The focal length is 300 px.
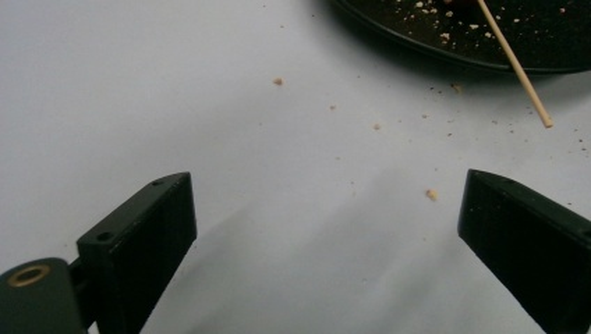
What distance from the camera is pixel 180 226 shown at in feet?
0.273

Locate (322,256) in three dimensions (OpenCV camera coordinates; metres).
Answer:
(0.010, 0.034, 0.115)

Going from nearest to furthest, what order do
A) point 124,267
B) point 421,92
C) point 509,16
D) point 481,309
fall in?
point 124,267
point 481,309
point 421,92
point 509,16

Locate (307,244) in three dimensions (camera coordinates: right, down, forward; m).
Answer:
(0.004, 0.030, 0.117)

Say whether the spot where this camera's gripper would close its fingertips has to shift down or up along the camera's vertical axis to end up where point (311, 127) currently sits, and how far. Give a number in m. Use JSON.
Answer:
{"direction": "up", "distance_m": 0.027}

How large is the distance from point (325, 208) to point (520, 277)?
68 millimetres

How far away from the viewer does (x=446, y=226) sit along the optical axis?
0.408ft

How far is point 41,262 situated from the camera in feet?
0.191

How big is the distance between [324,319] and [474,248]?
0.054 meters

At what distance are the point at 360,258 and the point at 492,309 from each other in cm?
5.0

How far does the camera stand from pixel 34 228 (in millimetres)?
115

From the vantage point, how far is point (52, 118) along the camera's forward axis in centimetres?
14.1

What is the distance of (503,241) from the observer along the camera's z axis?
7.7 cm

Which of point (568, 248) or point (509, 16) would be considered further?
point (509, 16)

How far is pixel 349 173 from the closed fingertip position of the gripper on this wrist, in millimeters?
26

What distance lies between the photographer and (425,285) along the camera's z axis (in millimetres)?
112

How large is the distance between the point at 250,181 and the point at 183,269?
0.140 feet

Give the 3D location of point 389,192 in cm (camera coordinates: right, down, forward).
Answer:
(4.0, 1.1, 13.1)

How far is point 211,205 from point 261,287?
0.126ft

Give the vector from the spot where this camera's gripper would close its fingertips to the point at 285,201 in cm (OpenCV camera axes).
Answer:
(-1.4, 0.7, 1.2)

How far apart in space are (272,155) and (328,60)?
71 mm

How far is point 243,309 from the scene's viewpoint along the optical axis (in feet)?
0.341

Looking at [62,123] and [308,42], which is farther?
[308,42]

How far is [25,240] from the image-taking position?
0.368 feet

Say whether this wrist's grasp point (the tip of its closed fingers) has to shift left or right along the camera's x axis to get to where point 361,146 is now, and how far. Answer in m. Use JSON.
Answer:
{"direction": "right", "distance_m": 0.021}

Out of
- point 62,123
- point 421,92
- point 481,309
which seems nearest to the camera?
point 481,309

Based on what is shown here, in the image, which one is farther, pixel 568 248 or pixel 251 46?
pixel 251 46
